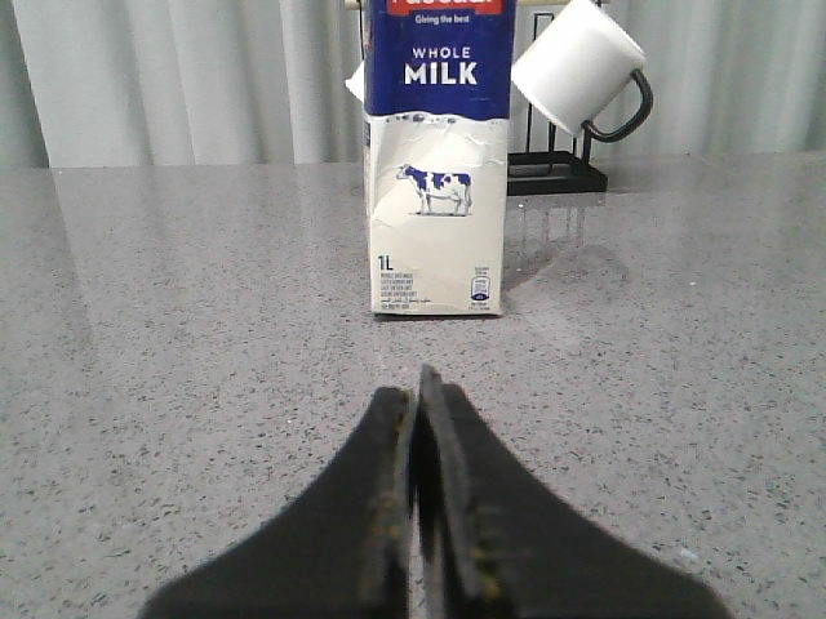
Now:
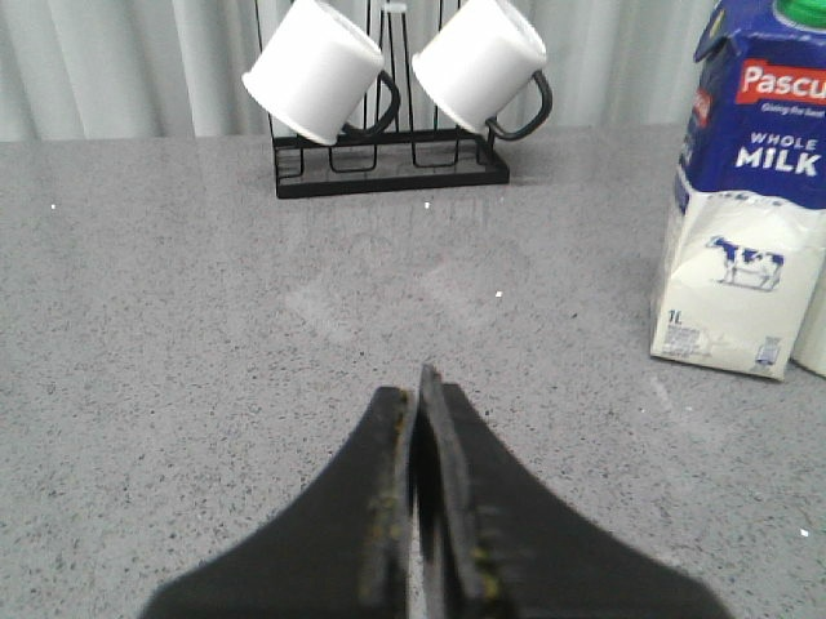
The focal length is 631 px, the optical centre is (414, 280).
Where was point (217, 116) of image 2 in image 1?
[316, 145]
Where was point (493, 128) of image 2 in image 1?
[590, 129]
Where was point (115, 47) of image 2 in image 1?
[228, 80]
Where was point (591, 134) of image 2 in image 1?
[691, 158]
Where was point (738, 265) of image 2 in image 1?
out of view
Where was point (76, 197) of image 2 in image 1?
[183, 203]
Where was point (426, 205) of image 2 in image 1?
[519, 206]
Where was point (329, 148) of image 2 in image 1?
hidden
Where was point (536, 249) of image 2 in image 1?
[640, 237]
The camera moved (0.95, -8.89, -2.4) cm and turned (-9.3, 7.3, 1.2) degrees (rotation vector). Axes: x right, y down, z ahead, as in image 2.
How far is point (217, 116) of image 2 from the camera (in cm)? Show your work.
In image 1: (316, 145)
Lens distortion: small
With the camera's turn undone = (316, 145) rotated by (9.3, -7.3, -1.2) degrees = (220, 30)
Disparity in y = 30 - 116 = -86 px
Pixels from centre = 30 - 280 = -250 px
Depth = (focal length × move down - pixels from centre × move ahead) / disparity = (631 × (-8.89) - (-250) × (-2.4)) / (-86) = (-5609.59 - 600) / (-86) = -6209.59 / (-86) = 72.2 cm
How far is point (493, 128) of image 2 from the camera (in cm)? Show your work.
In image 1: (590, 129)
Lens distortion: small
With the camera's turn undone = (590, 129) rotated by (9.3, -7.3, -1.2) degrees = (508, 18)
Disparity in y = 18 - 128 = -110 px
Pixels from centre = 18 - 280 = -262 px
Depth = (focal length × move down - pixels from centre × move ahead) / disparity = (631 × (-8.89) - (-262) × (-2.4)) / (-110) = (-5609.59 - 628.8) / (-110) = -6238.39 / (-110) = 56.7 cm
